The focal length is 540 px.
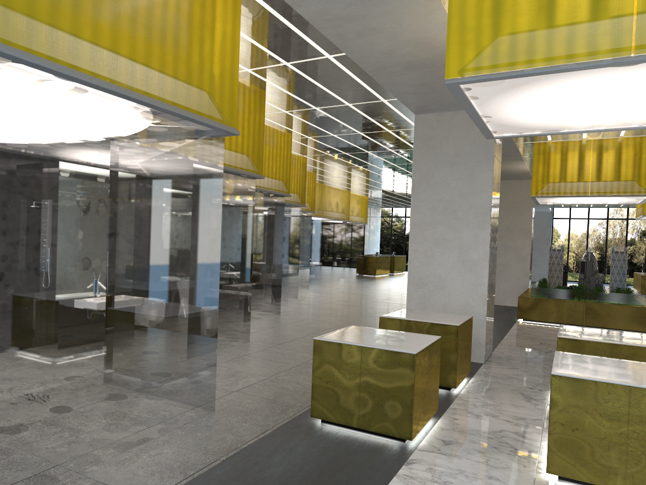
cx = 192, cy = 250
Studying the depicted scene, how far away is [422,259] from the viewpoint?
12039mm

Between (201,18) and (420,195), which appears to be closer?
(201,18)

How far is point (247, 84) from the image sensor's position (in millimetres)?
11922

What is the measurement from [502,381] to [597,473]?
4.79 metres

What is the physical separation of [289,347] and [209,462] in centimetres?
674

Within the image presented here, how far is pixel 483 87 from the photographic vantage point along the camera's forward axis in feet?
19.0

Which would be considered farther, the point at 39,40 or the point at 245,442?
the point at 245,442

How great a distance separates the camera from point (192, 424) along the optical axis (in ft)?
22.9

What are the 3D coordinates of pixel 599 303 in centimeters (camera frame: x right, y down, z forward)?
(1271, 165, 1683)

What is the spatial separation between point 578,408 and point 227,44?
5.79 m

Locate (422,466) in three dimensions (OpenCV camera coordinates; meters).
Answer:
(2.52, 2.37, 5.92)

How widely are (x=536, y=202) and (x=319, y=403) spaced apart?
16.6m

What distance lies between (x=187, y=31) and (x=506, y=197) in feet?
70.2

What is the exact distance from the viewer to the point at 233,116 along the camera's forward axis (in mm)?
7374

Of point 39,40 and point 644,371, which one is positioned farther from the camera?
point 644,371

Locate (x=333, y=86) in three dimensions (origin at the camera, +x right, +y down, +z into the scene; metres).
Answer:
(3.16, -3.66, 11.99)

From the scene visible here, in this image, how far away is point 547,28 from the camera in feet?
16.8

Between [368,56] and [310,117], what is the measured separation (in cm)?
673

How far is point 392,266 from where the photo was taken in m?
44.8

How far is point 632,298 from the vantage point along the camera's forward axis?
1658cm

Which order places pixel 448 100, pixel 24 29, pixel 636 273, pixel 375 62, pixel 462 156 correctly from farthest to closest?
pixel 636 273 → pixel 462 156 → pixel 448 100 → pixel 375 62 → pixel 24 29

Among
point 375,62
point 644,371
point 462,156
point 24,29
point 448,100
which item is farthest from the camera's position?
point 462,156

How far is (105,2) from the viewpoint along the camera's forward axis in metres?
5.30
